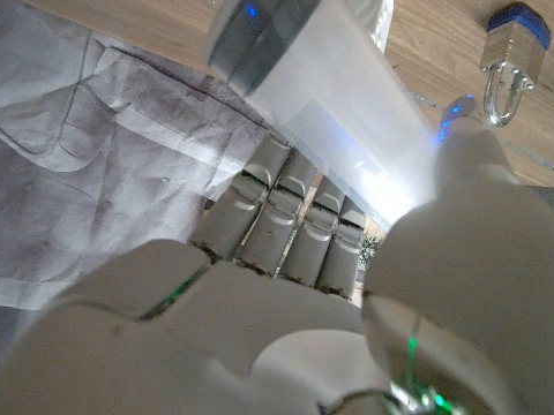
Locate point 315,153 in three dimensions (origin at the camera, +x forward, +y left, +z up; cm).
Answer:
(9.6, -1.5, 1.8)

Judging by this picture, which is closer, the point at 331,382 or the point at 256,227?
the point at 331,382

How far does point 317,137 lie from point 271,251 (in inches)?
1.70

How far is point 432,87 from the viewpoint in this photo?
0.32 metres

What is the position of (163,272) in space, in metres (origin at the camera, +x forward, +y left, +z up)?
(0.071, 0.029, -0.016)

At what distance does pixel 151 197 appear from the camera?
0.53m

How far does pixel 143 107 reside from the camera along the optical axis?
0.51 metres

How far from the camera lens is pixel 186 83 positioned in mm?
524

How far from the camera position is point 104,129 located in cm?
49.5

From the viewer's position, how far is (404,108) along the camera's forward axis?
88mm

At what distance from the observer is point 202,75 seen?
527 millimetres

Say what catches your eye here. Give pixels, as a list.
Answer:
- clear barrel (320,85)

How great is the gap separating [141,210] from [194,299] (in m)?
0.52

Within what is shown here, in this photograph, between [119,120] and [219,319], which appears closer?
[219,319]

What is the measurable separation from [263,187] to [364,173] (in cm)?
4.2

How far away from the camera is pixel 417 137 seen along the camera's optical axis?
0.09 m

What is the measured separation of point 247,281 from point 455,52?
302mm

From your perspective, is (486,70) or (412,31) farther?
(412,31)
